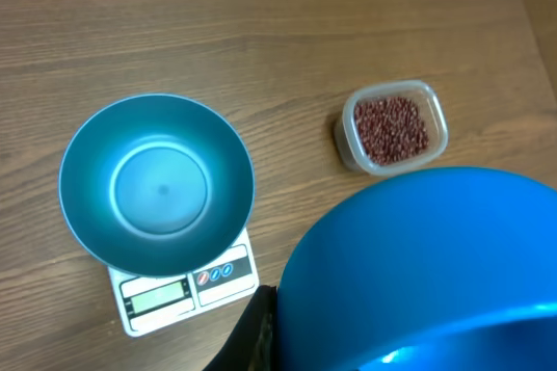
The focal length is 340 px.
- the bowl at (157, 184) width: 16.6 cm
